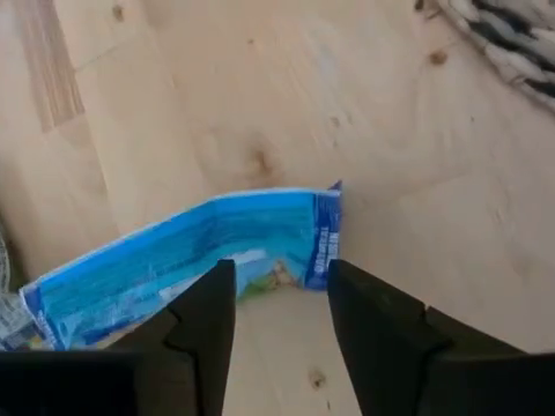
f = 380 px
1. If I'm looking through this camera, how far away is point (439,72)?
Approximately 13.5 cm
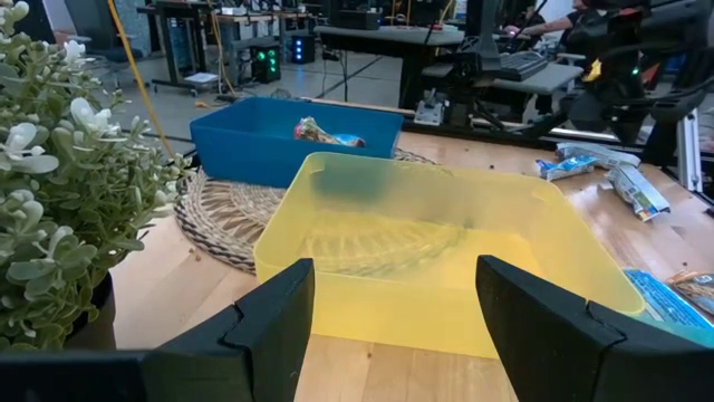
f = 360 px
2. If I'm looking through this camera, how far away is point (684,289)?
Approximately 33.1 cm
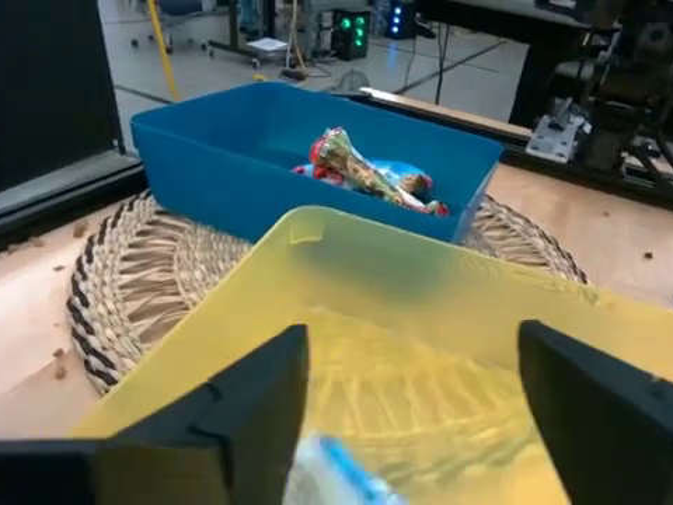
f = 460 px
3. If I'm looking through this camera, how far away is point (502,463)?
Approximately 21.6 cm
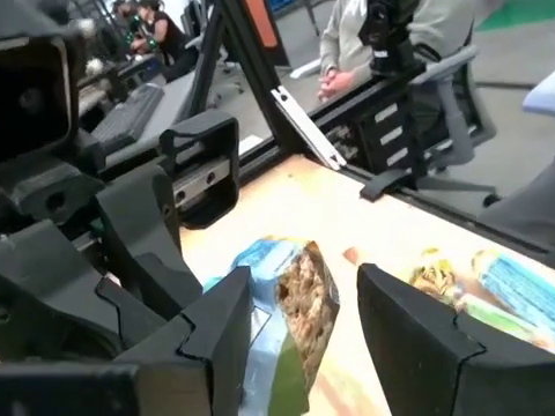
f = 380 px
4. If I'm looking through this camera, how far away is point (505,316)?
Approximately 23.2 cm
